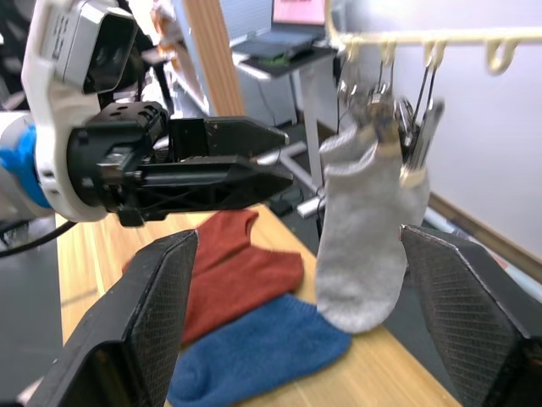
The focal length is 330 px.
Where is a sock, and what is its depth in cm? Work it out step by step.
Pixel: (281, 342)
Edges: (235, 321), (269, 390)
Size in the image = √((269 − 235)² + (390 − 321)²) = 77 px
Real size ≈ 7.6 cm
Distance from the camera = focal length × real size / size in the image = 330 × 7.6 / 77 = 32.6 cm
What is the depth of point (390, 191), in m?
0.28
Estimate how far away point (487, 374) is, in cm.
6.4
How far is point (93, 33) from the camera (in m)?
0.14
